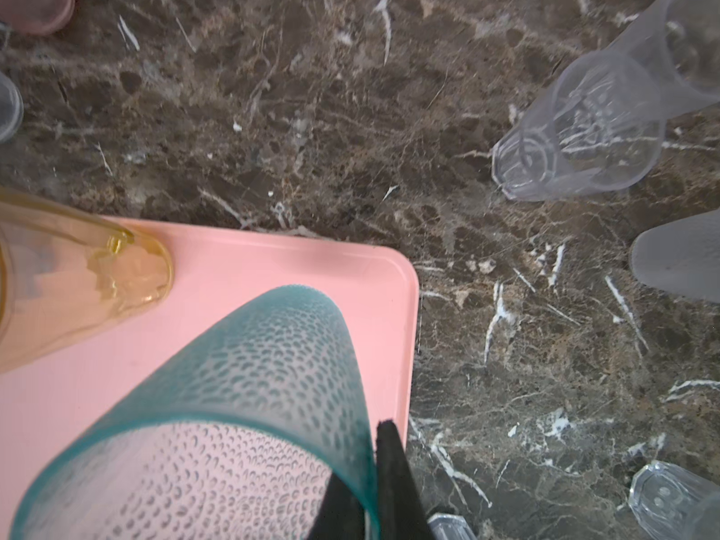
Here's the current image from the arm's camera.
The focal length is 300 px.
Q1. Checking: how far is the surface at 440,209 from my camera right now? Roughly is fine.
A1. Maybe 27 centimetres.

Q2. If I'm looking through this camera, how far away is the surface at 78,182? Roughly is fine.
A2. Looks like 24 centimetres.

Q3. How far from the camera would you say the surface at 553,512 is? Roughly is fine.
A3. About 29 centimetres from the camera.

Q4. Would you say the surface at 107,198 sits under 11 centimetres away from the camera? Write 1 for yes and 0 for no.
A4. 0

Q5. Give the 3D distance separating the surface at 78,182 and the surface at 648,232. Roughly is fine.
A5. I'd say 50 centimetres.

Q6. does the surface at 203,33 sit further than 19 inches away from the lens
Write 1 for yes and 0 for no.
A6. 0

